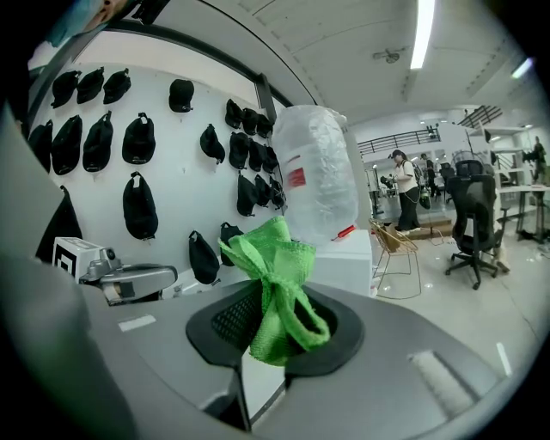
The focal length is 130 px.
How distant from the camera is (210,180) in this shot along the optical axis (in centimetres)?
66.8

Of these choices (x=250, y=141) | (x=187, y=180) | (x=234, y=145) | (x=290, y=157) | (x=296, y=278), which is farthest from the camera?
(x=250, y=141)

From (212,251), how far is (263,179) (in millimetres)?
674

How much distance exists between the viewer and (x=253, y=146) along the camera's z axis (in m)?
0.879

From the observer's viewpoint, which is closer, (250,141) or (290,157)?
(290,157)

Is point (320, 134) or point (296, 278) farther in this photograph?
point (320, 134)

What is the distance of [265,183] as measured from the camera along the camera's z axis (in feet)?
3.205

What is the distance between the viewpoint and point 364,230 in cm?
50.9

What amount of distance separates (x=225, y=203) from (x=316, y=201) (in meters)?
0.563

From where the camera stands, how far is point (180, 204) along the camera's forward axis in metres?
0.536

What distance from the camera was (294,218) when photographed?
1.469 ft

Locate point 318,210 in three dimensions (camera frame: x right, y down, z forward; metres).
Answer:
(0.123, -0.023, 0.377)

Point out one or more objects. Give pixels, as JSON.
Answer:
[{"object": "cloth", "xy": [275, 284]}]

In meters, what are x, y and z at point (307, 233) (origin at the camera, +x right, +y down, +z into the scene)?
(0.104, 0.053, 0.440)

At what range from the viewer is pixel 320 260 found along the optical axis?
385 mm

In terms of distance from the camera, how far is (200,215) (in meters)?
0.615

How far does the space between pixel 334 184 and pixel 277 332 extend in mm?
370

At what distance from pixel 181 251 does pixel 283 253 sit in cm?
64.2
